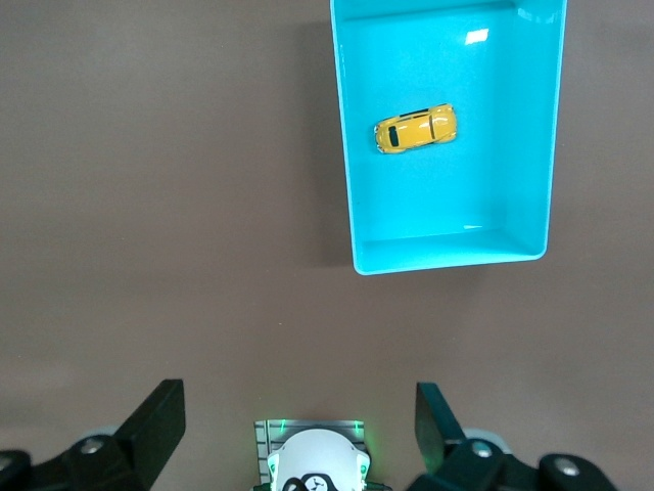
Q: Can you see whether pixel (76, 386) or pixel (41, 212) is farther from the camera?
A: pixel (76, 386)
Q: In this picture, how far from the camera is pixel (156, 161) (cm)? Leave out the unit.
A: 56.2
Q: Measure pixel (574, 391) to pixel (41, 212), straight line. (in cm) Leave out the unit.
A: 91.4
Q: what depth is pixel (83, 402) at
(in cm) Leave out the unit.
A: 70.4
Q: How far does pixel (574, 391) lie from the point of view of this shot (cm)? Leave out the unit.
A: 67.8
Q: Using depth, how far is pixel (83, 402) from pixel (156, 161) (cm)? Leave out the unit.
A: 47.0
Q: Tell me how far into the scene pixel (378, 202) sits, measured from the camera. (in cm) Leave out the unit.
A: 57.5
